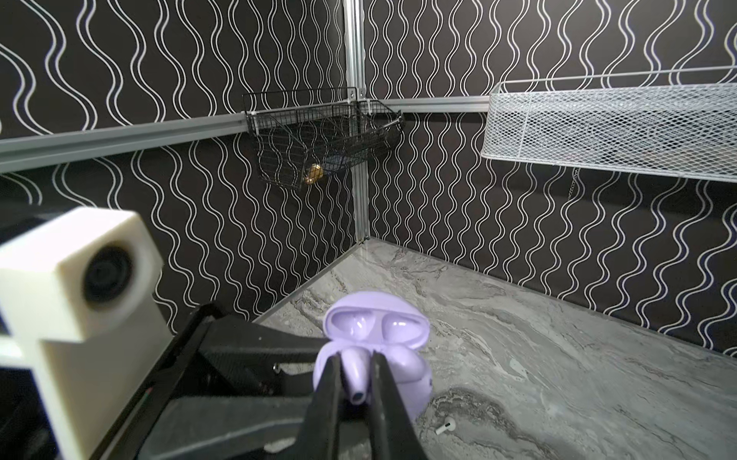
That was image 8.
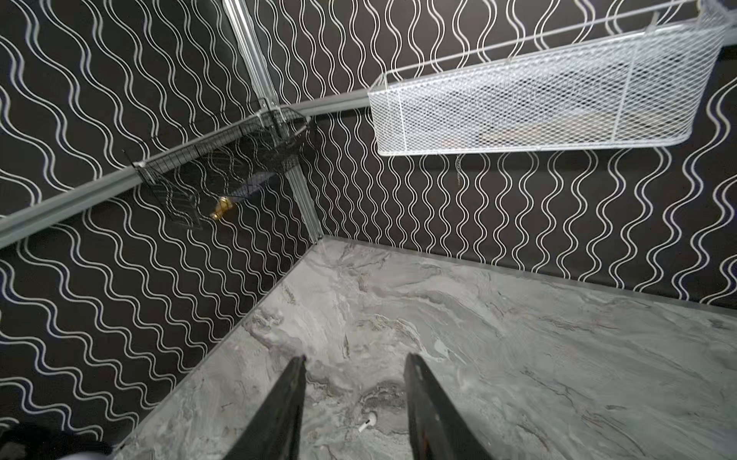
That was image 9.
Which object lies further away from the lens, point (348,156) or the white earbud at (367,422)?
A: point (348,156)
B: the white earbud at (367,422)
A

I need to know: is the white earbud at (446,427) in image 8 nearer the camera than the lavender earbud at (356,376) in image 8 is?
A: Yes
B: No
B

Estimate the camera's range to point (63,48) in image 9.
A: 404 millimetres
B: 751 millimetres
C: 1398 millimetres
A

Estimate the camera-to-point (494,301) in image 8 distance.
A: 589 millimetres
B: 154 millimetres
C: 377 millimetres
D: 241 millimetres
A

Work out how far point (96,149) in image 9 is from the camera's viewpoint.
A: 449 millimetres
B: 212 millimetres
A

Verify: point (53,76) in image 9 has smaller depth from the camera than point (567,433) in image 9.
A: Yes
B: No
B

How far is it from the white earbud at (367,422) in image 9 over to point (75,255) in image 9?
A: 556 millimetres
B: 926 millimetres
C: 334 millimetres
A

